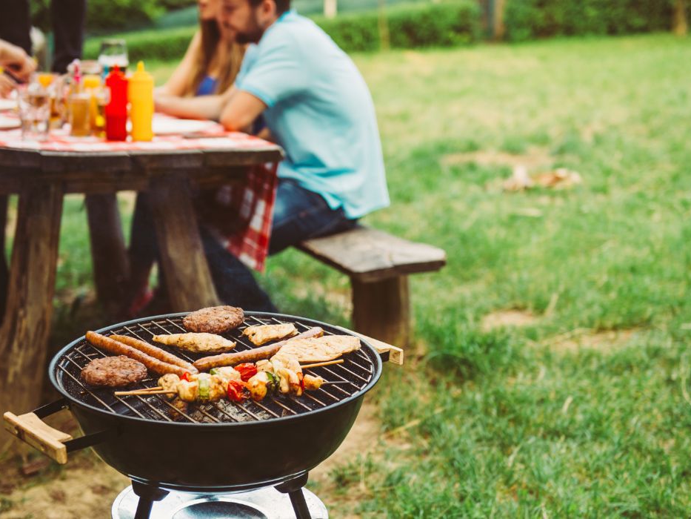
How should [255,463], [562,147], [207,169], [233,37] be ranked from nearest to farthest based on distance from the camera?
[255,463] < [207,169] < [233,37] < [562,147]

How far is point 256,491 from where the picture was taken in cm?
229

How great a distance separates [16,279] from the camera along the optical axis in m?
3.12

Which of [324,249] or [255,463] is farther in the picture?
[324,249]

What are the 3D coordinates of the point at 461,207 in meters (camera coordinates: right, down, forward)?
(0.87, -0.40, 6.20)

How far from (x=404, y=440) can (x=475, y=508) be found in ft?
2.16

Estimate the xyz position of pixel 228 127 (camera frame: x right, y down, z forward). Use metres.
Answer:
(-0.52, -0.59, 3.64)

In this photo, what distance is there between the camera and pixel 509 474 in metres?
2.92

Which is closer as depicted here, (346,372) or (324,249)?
(346,372)

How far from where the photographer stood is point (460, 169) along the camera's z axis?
7232 mm

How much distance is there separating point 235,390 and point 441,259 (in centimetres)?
172

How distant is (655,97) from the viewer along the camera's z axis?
32.6 feet

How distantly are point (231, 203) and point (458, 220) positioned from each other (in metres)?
2.40

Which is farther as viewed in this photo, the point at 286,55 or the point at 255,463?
the point at 286,55

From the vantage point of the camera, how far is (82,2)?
5.37m

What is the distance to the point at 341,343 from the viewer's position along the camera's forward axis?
2148mm

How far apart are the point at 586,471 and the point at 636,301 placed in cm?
162

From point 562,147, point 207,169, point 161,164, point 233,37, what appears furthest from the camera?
point 562,147

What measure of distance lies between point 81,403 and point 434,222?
4225 mm

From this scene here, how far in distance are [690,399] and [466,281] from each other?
1724 mm

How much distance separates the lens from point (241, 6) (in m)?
3.88

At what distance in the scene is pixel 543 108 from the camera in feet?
32.5

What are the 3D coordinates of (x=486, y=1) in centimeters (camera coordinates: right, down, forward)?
(335, -614, 1949)
